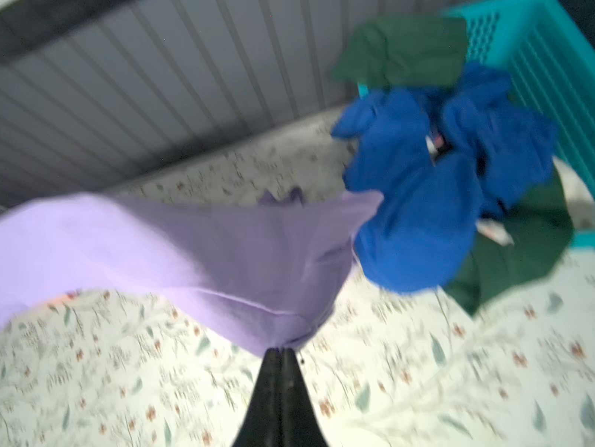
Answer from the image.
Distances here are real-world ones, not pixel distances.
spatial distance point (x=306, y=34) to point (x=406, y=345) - 456 mm
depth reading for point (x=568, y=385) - 299 mm
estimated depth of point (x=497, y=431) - 298 mm
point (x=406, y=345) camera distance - 344 mm
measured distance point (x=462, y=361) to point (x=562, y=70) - 366 mm
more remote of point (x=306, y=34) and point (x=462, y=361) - point (x=306, y=34)
